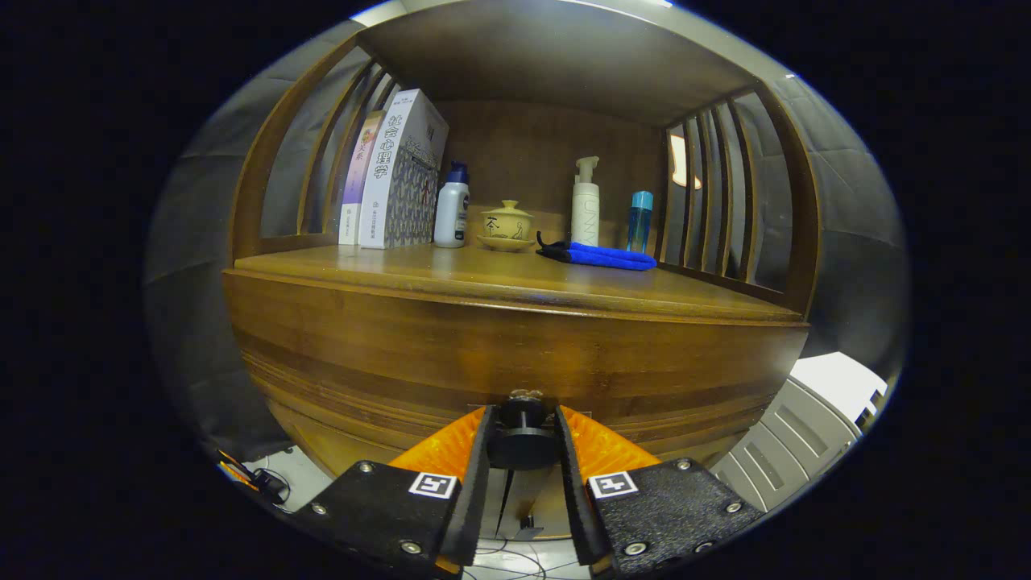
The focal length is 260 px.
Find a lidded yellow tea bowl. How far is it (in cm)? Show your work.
Position in the image: (506, 225)
Edge pixels: (481, 225), (530, 226)
Apparent size = √((530 - 481)² + (226 - 225)²) = 49 px
True size ≈ 6.8 cm
Depth = focal length · true size / apparent size = 260 · 6.8 / 49 = 36.1 cm
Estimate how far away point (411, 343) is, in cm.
12.9
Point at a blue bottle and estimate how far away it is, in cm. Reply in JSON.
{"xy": [639, 221], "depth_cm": 36.9}
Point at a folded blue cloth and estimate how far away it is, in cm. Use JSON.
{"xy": [604, 256], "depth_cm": 30.8}
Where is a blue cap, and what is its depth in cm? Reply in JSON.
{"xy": [459, 173], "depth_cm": 31.3}
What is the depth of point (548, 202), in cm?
44.6
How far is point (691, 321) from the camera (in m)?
0.135
